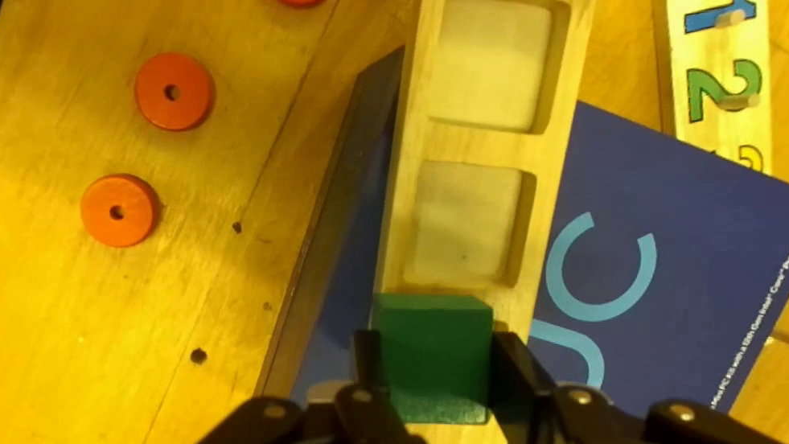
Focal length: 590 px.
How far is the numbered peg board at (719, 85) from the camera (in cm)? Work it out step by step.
Physical span ≈ 5.5 cm
Edge pixels: (670, 87), (769, 85)
Span in pixels = √((769 - 670)² + (87 - 85)²) = 99 px
Distance = focal length · physical span / span in pixels = 590 · 5.5 / 99 = 32.8 cm
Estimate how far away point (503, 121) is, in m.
0.186
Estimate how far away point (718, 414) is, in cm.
12.1
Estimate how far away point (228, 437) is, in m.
0.110
